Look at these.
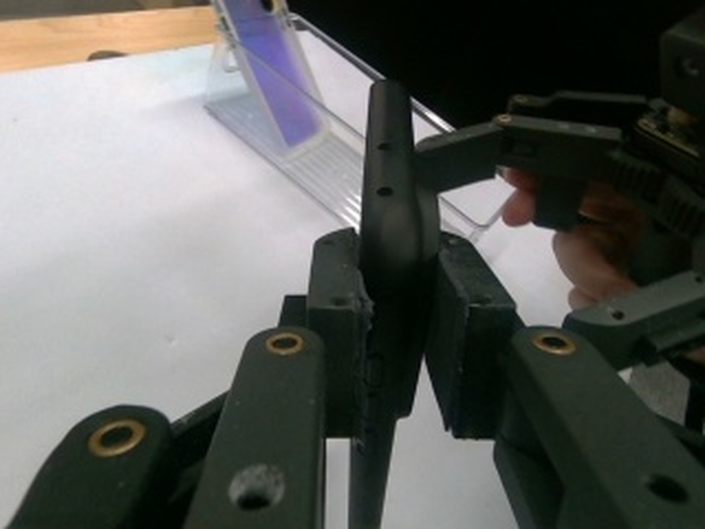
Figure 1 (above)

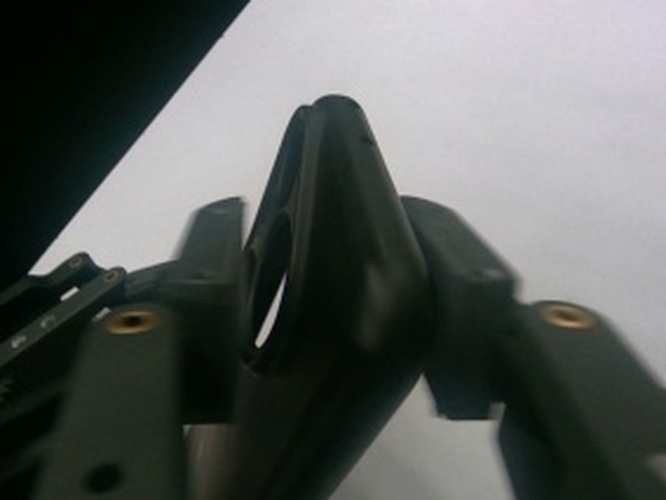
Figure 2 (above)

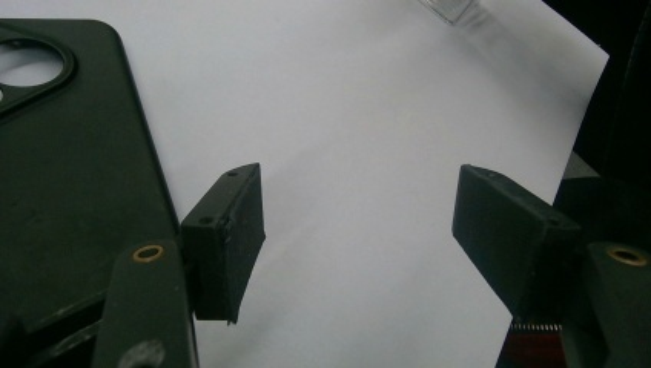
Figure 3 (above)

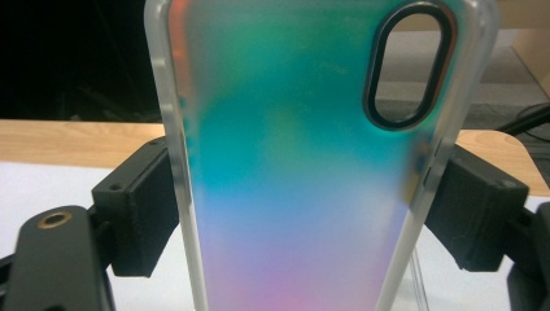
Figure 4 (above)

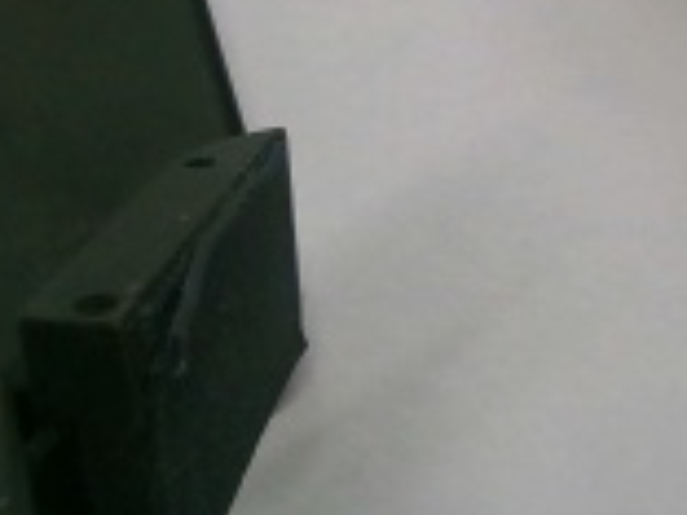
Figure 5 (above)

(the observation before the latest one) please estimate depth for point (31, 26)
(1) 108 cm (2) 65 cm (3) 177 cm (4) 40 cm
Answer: (1)
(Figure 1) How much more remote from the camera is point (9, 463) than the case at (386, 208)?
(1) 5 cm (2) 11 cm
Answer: (2)
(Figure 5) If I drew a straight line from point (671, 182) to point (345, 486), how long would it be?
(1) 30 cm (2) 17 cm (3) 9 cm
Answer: (3)
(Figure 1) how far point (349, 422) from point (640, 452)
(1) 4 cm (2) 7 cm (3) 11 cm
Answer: (1)
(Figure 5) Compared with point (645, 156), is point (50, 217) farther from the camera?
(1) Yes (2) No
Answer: (2)
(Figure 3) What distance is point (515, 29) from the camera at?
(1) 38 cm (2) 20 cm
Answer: (1)
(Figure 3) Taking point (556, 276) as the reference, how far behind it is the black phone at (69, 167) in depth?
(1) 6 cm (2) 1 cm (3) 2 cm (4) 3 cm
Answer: (1)
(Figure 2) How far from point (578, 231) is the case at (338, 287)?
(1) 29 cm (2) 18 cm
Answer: (2)
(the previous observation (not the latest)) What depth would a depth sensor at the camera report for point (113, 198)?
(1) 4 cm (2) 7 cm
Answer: (2)
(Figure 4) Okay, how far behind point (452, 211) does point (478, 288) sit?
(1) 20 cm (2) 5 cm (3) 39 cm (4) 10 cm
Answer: (4)
